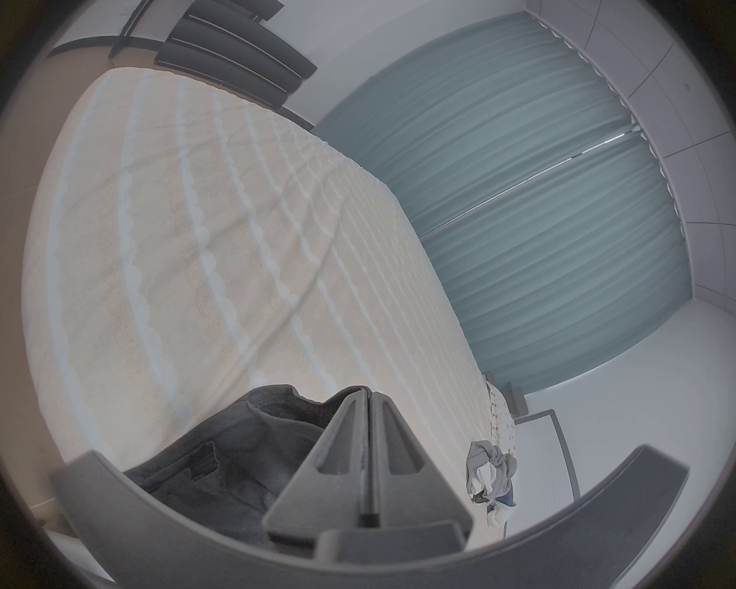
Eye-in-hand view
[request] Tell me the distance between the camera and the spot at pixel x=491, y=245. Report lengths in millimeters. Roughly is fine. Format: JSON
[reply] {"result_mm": 1338}
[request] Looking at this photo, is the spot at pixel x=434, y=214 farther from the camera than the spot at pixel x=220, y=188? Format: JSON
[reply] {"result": true}
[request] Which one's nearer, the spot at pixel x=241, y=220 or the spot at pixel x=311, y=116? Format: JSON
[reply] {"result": "spot at pixel x=241, y=220"}
